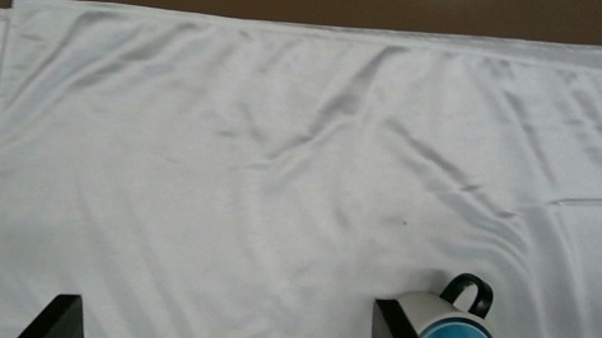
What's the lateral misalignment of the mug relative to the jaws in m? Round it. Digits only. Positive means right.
0.18
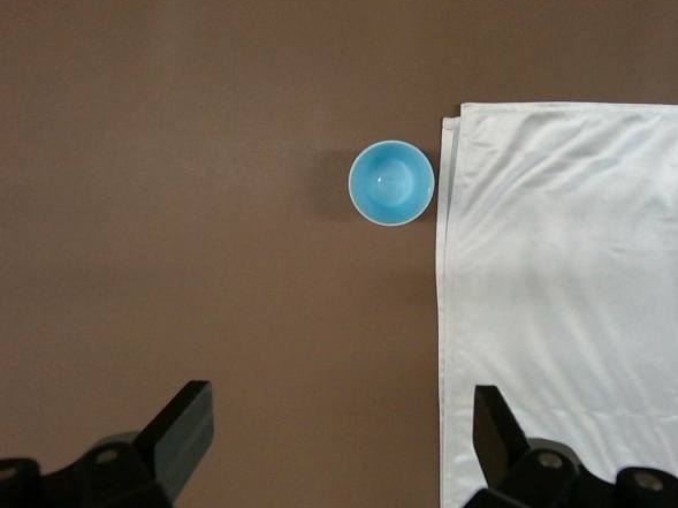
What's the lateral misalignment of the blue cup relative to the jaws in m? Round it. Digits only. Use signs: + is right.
0.03
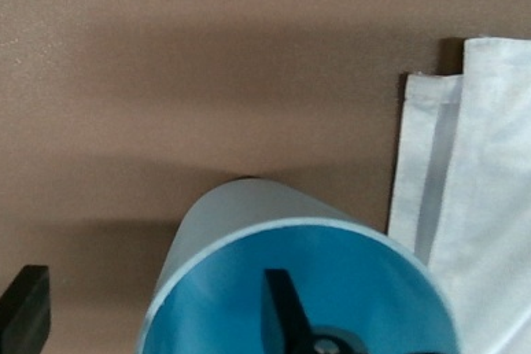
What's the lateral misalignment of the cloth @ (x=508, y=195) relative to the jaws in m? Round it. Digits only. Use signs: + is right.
0.13
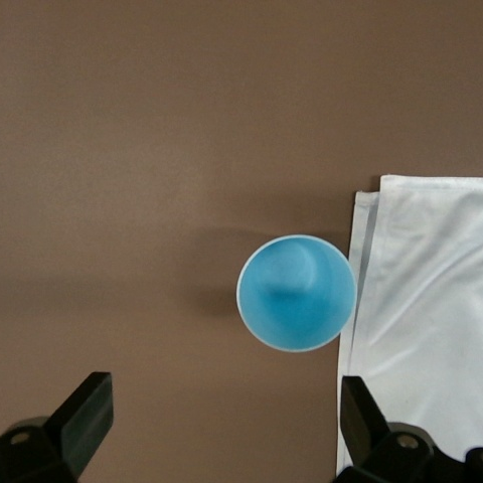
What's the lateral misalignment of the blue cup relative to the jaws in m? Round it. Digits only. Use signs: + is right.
0.05
